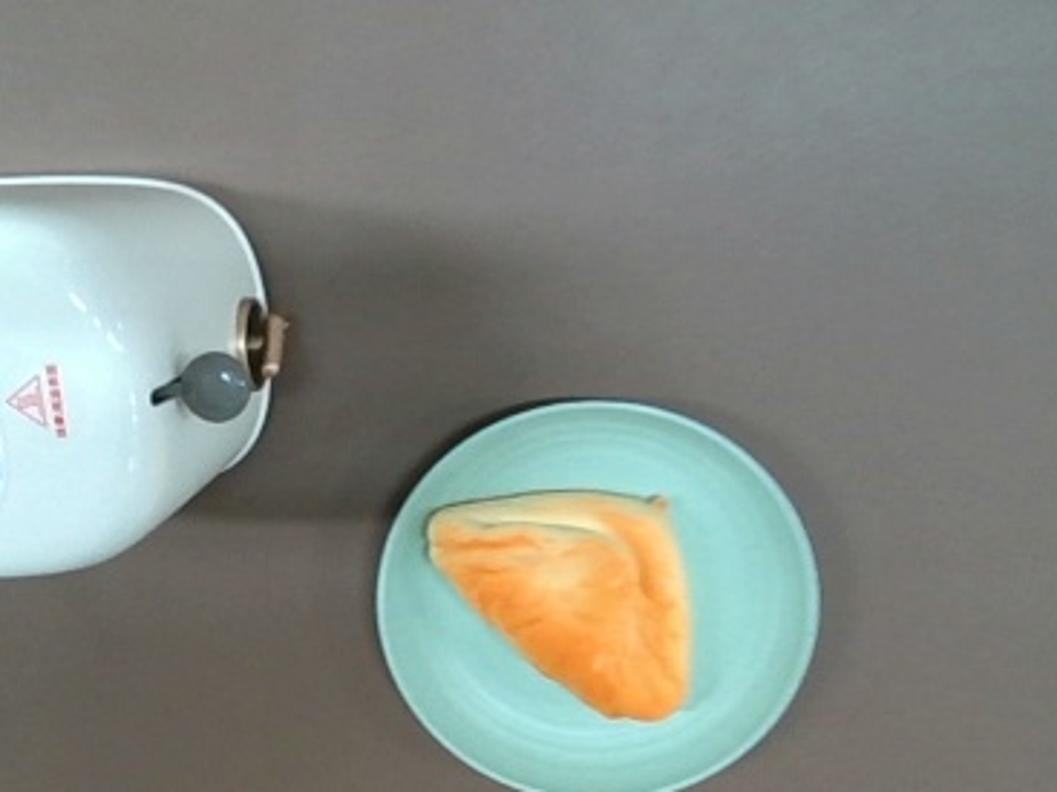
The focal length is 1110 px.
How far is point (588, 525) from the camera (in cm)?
49.0
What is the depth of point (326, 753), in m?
0.572
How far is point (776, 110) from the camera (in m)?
0.459
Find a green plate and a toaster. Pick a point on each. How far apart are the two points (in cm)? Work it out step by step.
Green plate: pixel (505, 721), depth ≈ 54.6 cm
Toaster: pixel (33, 450), depth ≈ 36.3 cm
Offset in the image plane ≈ 20.6 cm
Depth offset = 54.6 − 36.3 = 18.3 cm
Distance = √(offset in the image plane² + depth offset²) = √(20.6² + 18.3²) = 27.6 cm
